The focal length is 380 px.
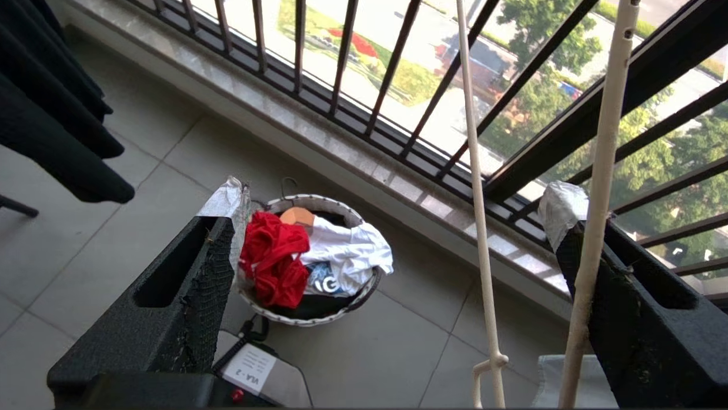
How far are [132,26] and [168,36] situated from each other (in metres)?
0.118

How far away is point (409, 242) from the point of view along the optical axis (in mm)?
1376

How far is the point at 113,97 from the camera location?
4.646ft

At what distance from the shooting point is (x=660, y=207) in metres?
0.852

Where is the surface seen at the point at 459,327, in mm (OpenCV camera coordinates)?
(332, 423, 1318)

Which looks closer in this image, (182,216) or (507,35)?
(507,35)

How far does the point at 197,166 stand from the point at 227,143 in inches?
5.28

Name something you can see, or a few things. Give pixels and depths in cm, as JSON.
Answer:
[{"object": "red short-sleeved T-shirt", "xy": [273, 260], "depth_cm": 87.8}, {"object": "small round woven-rimmed laundry basket", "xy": [318, 202], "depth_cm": 107.1}]

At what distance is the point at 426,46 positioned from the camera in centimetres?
81.9

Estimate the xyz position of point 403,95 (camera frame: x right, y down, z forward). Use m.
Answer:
(0.104, -0.281, 0.989)

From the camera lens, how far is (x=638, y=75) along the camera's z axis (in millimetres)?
629

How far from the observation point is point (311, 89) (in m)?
1.179

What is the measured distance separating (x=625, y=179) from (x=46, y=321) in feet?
5.335

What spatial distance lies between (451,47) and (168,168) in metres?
1.060

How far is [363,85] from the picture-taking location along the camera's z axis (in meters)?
1.042

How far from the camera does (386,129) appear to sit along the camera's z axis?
115.8 centimetres

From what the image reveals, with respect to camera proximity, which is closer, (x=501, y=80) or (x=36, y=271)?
(x=501, y=80)

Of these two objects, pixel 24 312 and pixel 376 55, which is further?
pixel 24 312
